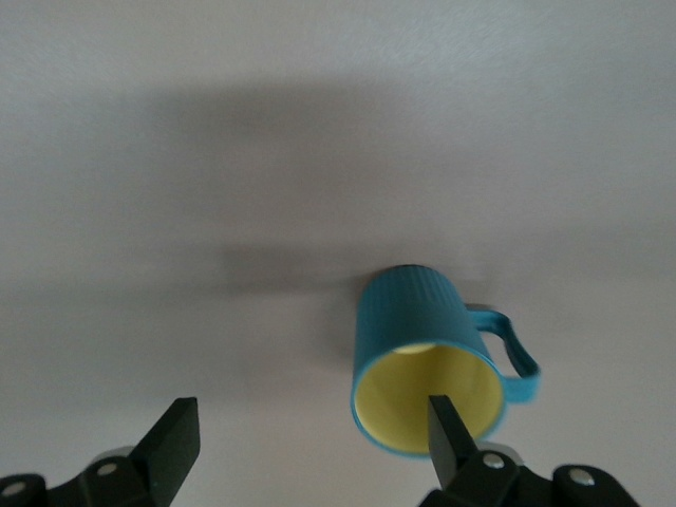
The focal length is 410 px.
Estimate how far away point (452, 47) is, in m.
0.232
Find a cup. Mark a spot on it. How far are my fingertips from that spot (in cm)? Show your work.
Where the fingertips would meet: pixel (313, 403), depth ≈ 16.4 cm
Cup: pixel (399, 363), depth ≈ 29.5 cm
Forward = object depth - fingertip depth = 29.5 - 16.4 = 13.1 cm
Right of the fingertips ≈ 5.3 cm
Down from the fingertips ≈ 1.9 cm
Distance = sqrt(forward^2 + right^2 + down^2) = sqrt(13.1^2 + 5.3^2 + 1.9^2) = 14.3 cm
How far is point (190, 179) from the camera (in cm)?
26.7
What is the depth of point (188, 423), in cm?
14.1
